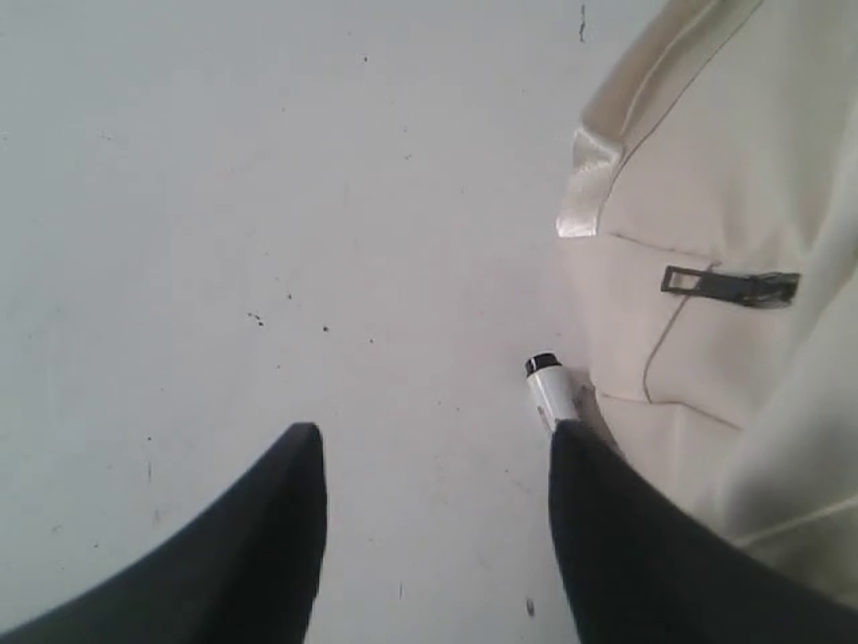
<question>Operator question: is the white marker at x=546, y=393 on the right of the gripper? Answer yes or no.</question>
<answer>yes</answer>
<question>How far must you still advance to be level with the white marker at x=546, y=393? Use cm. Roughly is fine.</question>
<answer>Roughly 11 cm.</answer>
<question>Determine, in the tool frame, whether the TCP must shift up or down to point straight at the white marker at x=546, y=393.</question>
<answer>Down.</answer>
